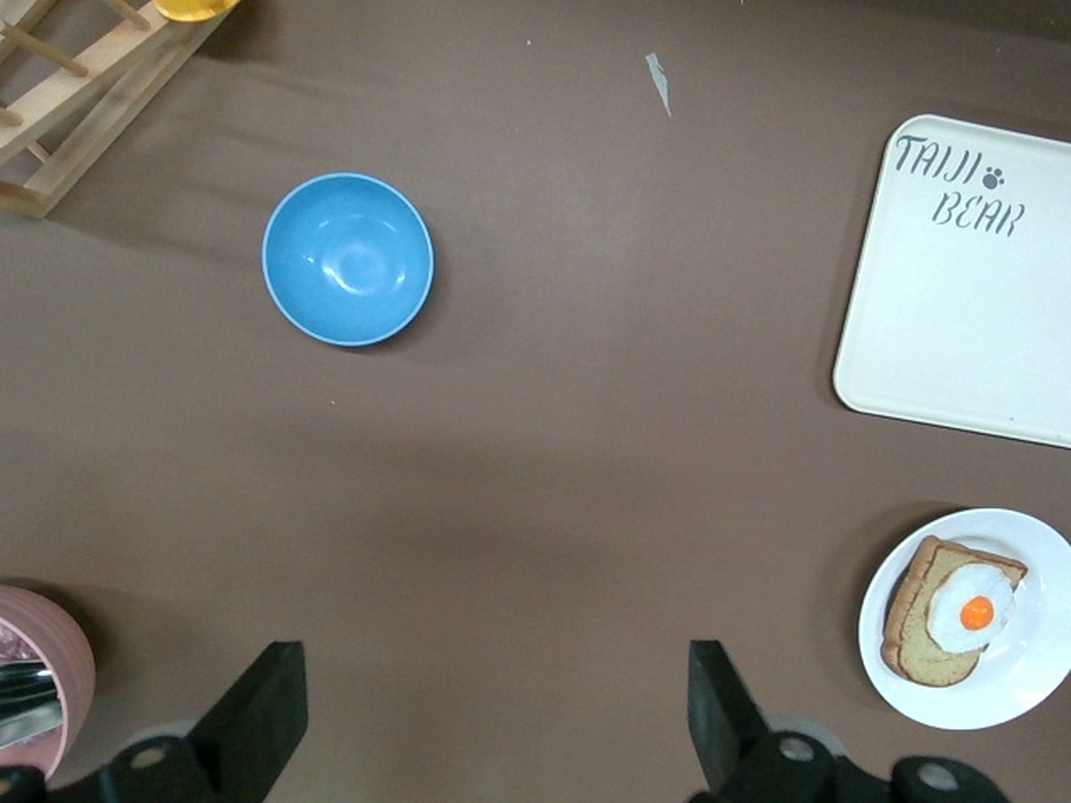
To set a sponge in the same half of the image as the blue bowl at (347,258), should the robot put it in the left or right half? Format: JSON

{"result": "left"}

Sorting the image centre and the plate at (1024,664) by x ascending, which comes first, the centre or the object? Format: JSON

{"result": "the centre"}

